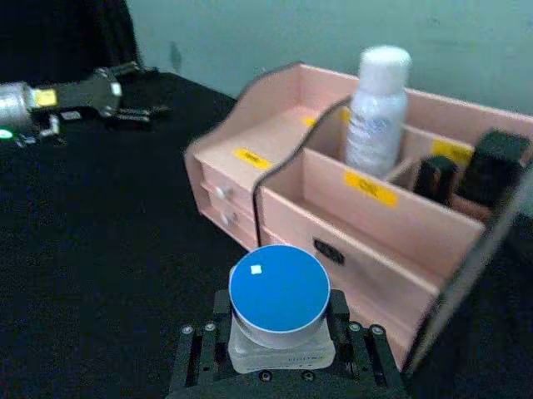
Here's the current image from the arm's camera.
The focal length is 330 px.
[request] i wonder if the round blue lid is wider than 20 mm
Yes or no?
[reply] yes
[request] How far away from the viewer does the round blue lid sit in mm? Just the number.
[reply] 147
